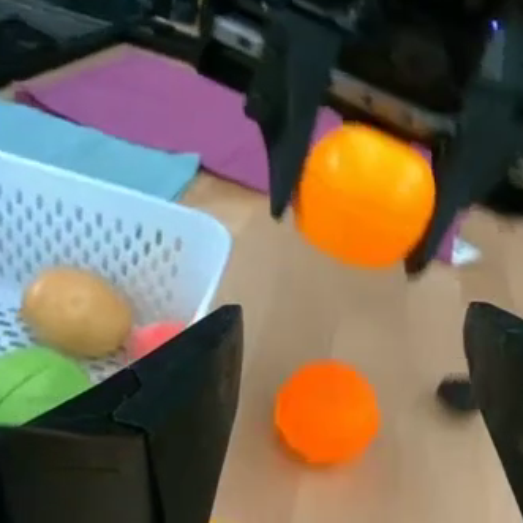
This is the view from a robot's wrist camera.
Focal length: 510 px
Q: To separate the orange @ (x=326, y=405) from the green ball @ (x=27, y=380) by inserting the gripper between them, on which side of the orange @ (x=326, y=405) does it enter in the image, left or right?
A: Left.
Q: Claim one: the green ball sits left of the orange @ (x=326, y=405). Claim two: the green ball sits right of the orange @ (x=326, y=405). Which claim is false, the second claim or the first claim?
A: The second claim.
